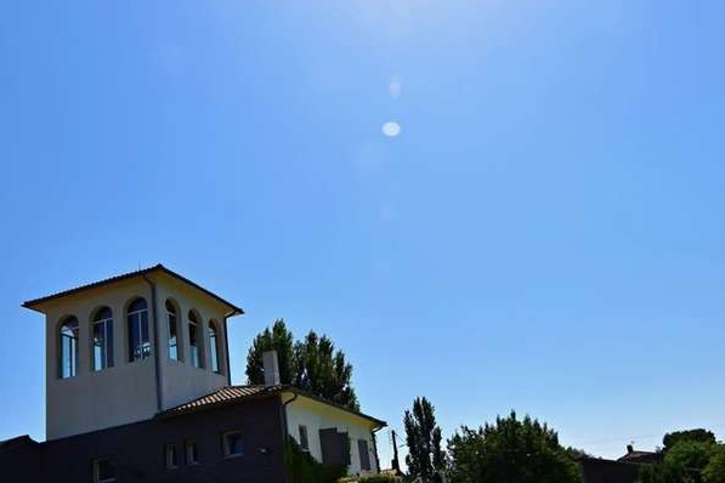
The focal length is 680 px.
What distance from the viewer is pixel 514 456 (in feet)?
114

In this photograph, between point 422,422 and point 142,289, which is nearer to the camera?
point 142,289

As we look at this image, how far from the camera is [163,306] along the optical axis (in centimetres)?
2459

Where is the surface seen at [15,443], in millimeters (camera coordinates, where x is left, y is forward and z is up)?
(11946, 22954, -7076)

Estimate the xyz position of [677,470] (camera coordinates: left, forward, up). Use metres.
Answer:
(-22.79, 46.81, -16.73)

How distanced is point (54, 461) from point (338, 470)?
10326 millimetres

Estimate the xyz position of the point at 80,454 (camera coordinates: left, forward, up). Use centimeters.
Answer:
(1003, 2363, -770)

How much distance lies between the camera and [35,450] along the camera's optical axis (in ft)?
78.0

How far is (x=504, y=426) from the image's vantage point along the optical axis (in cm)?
3552

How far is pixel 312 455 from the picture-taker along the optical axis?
22.7 meters

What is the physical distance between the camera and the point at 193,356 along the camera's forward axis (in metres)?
25.8

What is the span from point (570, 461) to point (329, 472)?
59.2 ft

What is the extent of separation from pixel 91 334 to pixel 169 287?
3.52 meters

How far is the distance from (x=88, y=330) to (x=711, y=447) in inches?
1704

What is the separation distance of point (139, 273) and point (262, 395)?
672 centimetres

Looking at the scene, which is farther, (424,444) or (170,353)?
(424,444)

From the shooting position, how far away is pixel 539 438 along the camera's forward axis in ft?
114

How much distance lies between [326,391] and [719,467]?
24664 millimetres

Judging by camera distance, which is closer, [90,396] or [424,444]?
[90,396]

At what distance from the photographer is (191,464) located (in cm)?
2189

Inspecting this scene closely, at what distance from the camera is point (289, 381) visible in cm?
3799
